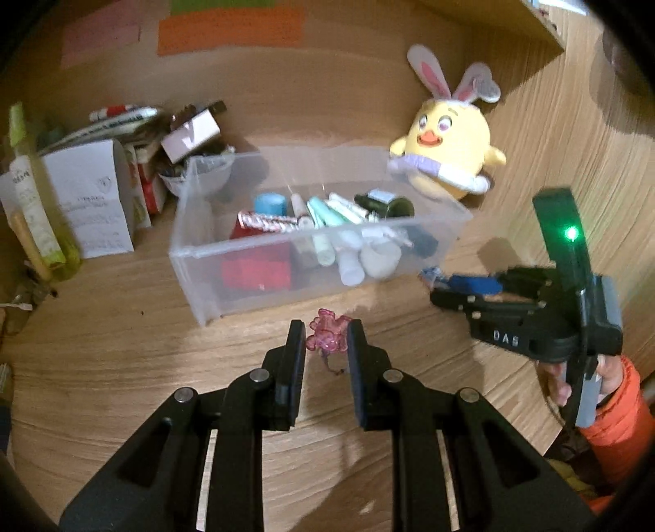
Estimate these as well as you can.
### Which is closer to the camera if you compare the small pink translucent charm at (327,334) and the point at (277,370)? Answer in a sentence.
Of the two, the small pink translucent charm at (327,334) and the point at (277,370), the one nearest the camera is the point at (277,370).

### What's the distance from my viewpoint to the point at (210,154)? Tell me briefly.
The point at (210,154) lies at roughly 10.9in from the camera.

### How far does the point at (278,380) lie from the point of view of this shot? Answer in a sentence.
Looking through the camera, the point at (278,380) is about 3.0in away.

### How far does the camera sit from the point at (124,362)? Answer in a sentence.
Relative to the camera, the point at (124,362) sits at a depth of 5.5in.

### Q: distance between the point at (124,362) and the point at (473,116)? Answer in a sentence.
The segment joining the point at (124,362) and the point at (473,116) has a length of 20.2in.

### Please report the distance between the lens and the point at (473,116). Answer in a sentence.
The z-distance from the camera to the point at (473,116) is 11.3in.

### What depth does the camera see the point at (354,473) at? Use a full sentence.
The distance between the camera and the point at (354,473) comes out to 4.5in.

### Determine the distance from the small pink translucent charm at (327,334) to the point at (210,154). Answer in a sentence.
The straight-line distance between the small pink translucent charm at (327,334) and the point at (210,154) is 10.9in.

